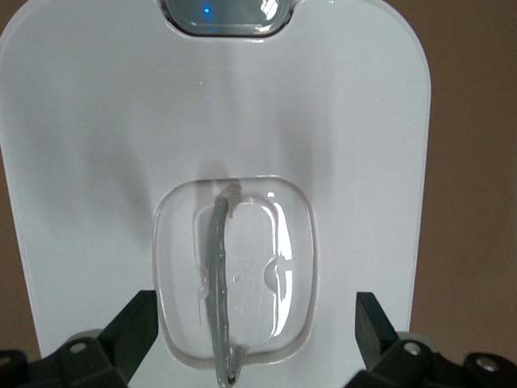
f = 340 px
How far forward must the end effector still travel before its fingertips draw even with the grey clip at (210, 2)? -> Roughly 0.7 centimetres ahead of the tips.
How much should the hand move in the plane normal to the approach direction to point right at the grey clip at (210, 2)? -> Move the gripper 2.2 centimetres left and 14.7 centimetres up.
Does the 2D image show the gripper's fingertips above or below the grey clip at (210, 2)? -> In the 2D image, the gripper's fingertips are below the grey clip at (210, 2).
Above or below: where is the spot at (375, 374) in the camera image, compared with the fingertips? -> The spot at (375, 374) appears below the fingertips in the camera image.
